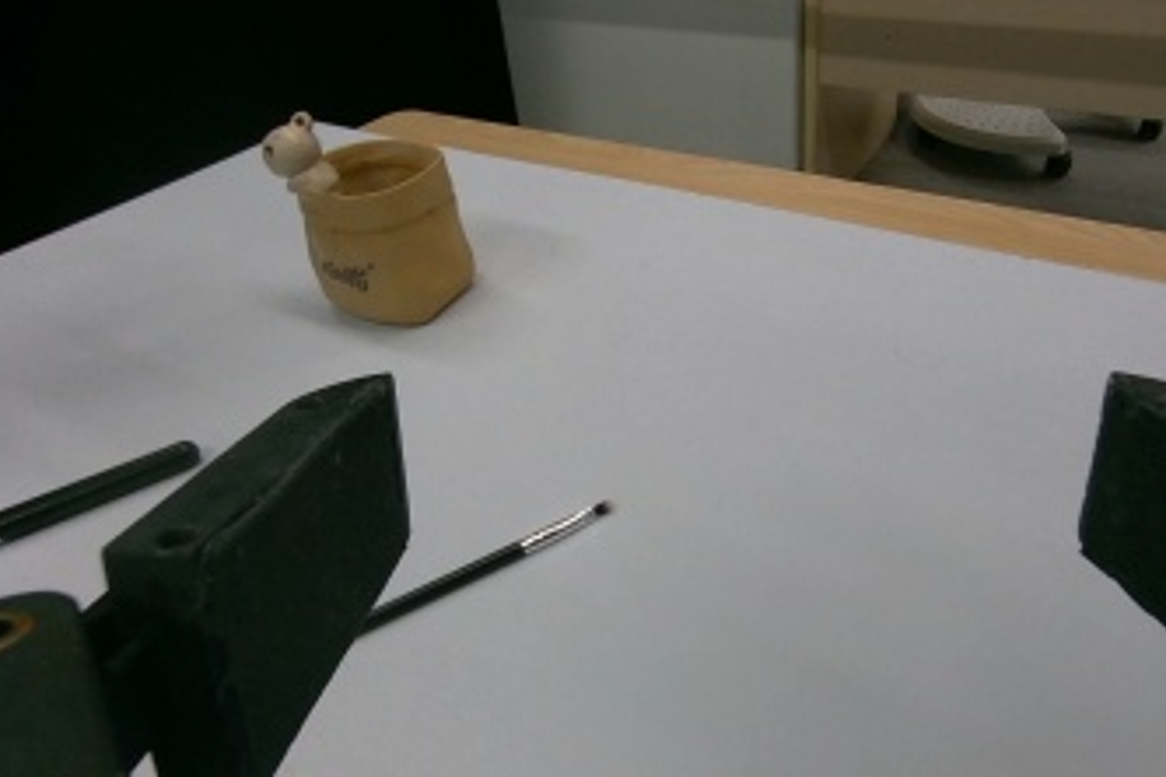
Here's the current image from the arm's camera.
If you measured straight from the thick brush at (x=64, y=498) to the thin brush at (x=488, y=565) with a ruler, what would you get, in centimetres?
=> about 19 cm
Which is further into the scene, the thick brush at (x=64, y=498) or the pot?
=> the pot
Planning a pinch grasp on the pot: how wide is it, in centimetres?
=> about 8 cm
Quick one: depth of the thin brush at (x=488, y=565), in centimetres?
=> about 27 cm
